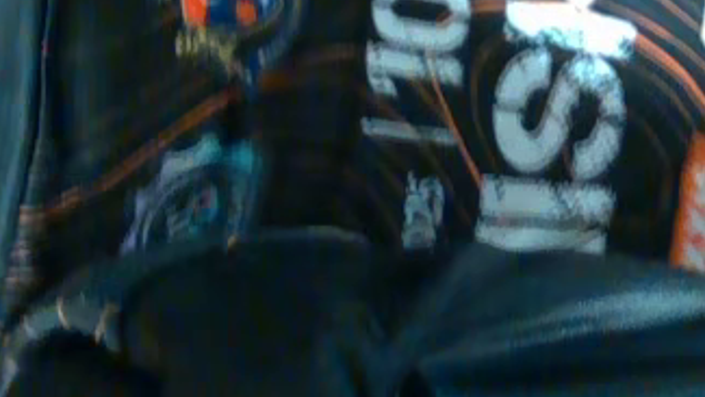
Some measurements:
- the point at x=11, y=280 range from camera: 18.1 cm
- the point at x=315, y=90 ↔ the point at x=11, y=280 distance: 9.5 cm
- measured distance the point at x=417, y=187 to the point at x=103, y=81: 9.7 cm
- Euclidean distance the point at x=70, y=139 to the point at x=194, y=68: 3.8 cm
